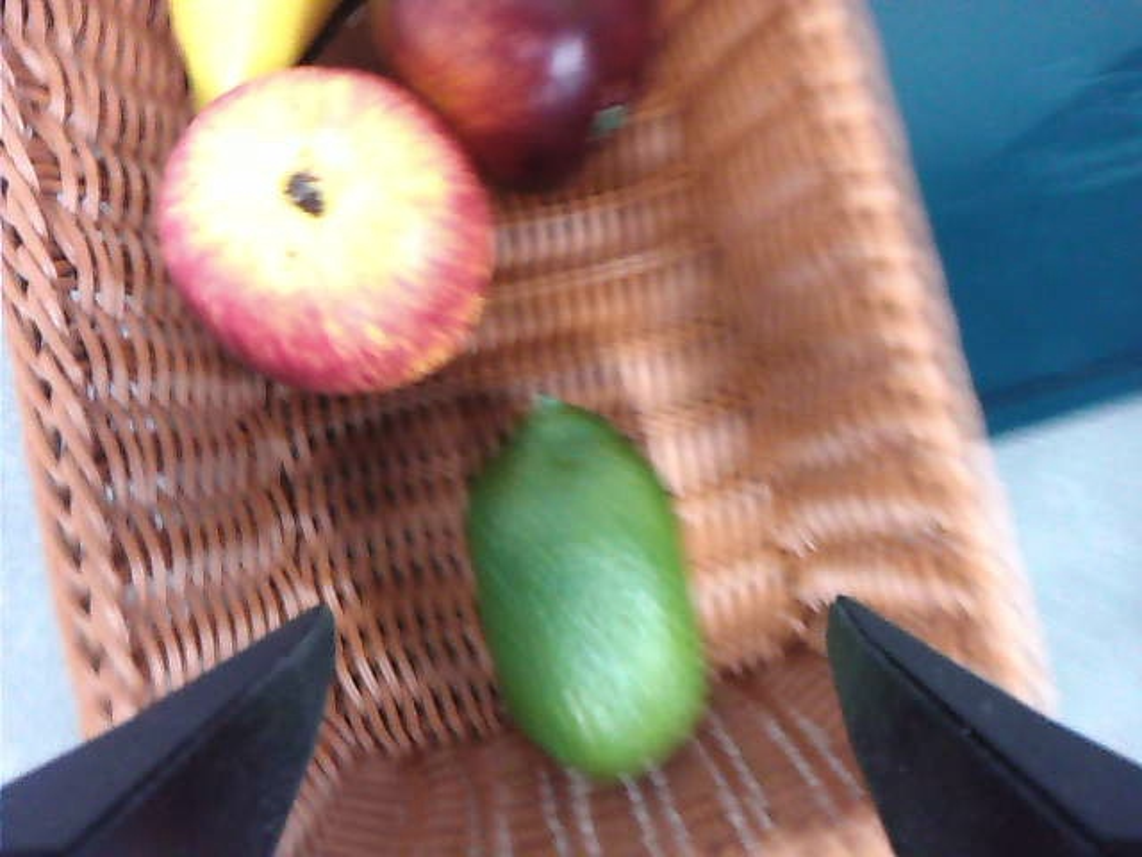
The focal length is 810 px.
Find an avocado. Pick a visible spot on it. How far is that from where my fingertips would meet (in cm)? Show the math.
Where the fingertips would meet: pixel (590, 624), depth ≈ 12.3 cm
Avocado: pixel (586, 616), depth ≈ 17.0 cm
Forward = object depth - fingertip depth = 17.0 - 12.3 = 4.7 cm
Right of the fingertips ≈ -0.1 cm
Down from the fingertips ≈ 1.0 cm
Straight-line distance = sqrt(forward^2 + right^2 + down^2) = sqrt(4.7^2 + (-0.1)^2 + 1.0^2) = 4.8 cm
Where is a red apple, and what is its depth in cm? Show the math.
Pixel: (323, 229)
Edges: (210, 324), (450, 139)
Size in the image = sqrt((450 - 210)^2 + (324 - 139)^2) = 303 px
True size ≈ 6.3 cm
Depth = focal length * true size / size in the image = 810 * 6.3 / 303 = 16.8 cm
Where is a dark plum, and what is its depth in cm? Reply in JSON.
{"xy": [518, 70], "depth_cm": 18.0}
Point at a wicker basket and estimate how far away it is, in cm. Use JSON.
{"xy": [839, 445], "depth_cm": 20.2}
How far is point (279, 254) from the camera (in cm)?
15.9
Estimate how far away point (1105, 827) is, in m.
0.07
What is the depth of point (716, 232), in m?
0.23
